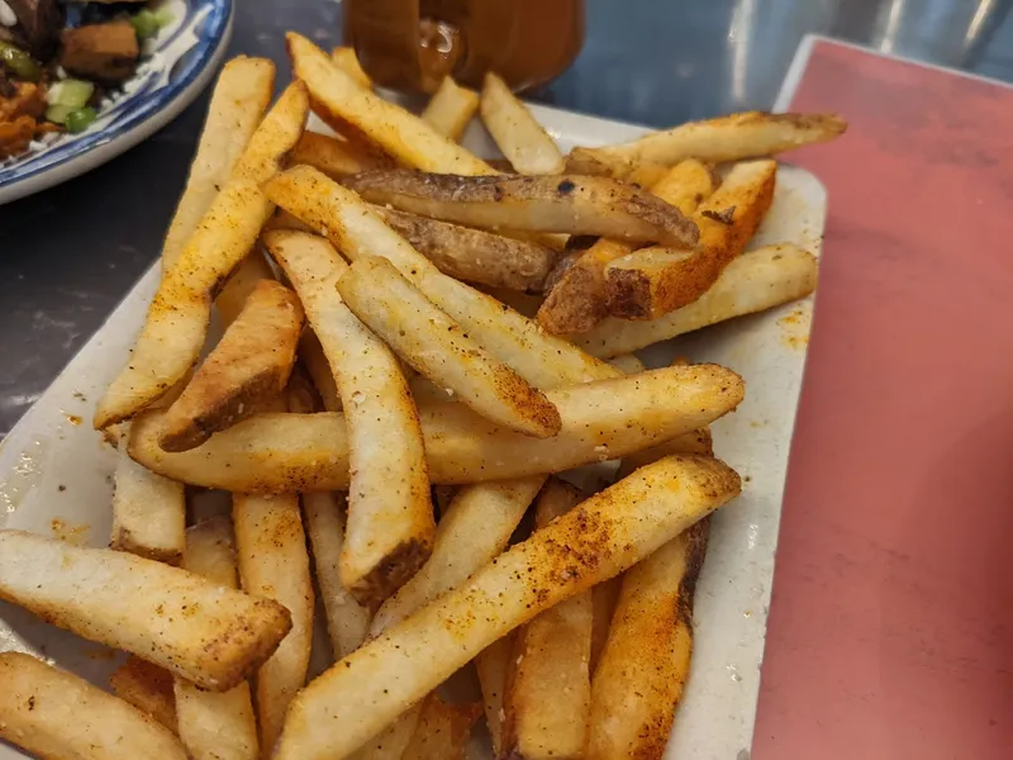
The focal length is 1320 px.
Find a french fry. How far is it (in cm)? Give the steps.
Position in the image: (453, 436)
Edges: (139, 461), (737, 400)
Apparent span = √((737 - 139)² + (461 - 400)²) = 601 px
Actual span ≈ 11.3 cm
Depth = focal length × actual span / apparent span = 1320 × 11.3 / 601 = 24.8 cm
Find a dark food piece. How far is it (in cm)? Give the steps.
Position in the image: (101, 51)
Edges: (60, 55), (139, 50)
Apparent span = √((139 - 60)² + (55 - 50)²) = 79 px
Actual span ≈ 2.1 cm
Depth = focal length × actual span / apparent span = 1320 × 2.1 / 79 = 35.1 cm
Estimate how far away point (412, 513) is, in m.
0.230
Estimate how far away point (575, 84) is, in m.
0.406
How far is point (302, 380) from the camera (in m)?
0.274
